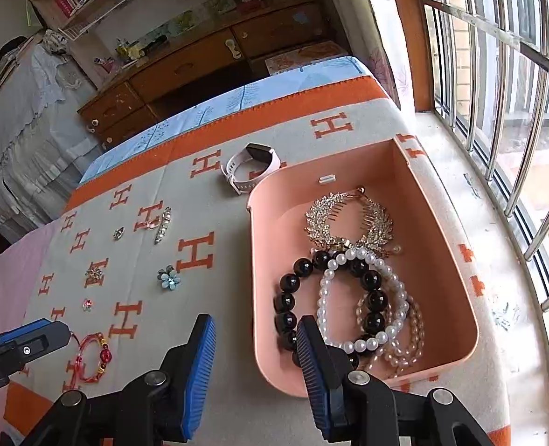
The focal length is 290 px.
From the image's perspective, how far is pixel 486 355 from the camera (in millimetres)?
138

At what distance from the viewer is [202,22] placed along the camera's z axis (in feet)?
4.162

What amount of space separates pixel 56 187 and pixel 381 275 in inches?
70.08

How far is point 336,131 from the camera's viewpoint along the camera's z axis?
0.329m

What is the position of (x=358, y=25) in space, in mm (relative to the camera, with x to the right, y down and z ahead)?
(203, -469, 534)

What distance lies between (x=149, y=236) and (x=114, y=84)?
110.1 cm

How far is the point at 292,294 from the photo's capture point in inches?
8.52

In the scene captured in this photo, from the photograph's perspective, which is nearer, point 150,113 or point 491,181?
point 491,181

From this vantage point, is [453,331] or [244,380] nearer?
[453,331]

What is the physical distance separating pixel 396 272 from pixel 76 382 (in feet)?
1.170

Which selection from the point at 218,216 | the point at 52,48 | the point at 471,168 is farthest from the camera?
the point at 52,48

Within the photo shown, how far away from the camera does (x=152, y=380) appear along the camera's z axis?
0.069 m

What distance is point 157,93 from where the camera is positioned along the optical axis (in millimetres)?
1093

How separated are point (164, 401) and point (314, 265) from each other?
17.0 centimetres

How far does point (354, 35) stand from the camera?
587 millimetres

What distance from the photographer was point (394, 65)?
0.571m

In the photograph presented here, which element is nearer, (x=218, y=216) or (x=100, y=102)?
(x=218, y=216)

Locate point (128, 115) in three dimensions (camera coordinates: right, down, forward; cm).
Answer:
(-67.4, -52.8, 115.7)

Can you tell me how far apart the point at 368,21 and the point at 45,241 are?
117.8 cm

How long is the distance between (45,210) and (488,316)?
6.601 ft

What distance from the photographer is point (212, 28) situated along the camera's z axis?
0.937 metres

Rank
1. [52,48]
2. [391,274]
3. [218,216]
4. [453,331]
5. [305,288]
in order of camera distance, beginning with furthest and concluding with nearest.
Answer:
[52,48] → [218,216] → [305,288] → [391,274] → [453,331]

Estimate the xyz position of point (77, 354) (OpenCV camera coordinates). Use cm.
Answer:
(-23.8, 15.4, 25.9)
